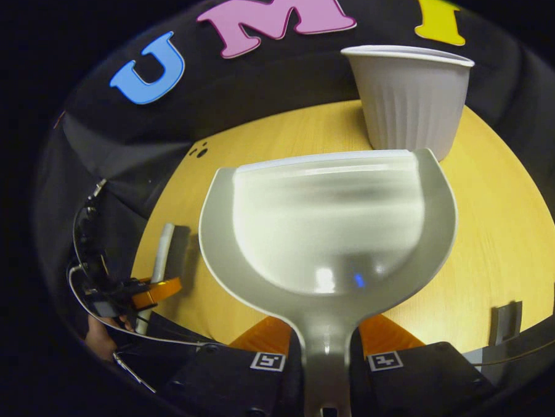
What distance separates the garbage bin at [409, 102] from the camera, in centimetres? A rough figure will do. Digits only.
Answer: 18
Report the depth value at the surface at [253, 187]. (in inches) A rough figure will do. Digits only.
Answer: 8
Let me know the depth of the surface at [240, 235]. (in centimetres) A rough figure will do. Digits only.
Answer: 18
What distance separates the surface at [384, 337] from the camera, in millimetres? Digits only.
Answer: 69
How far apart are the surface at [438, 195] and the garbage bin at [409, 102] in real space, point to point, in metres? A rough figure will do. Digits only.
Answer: 0.18
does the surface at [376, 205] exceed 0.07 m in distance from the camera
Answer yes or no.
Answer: yes
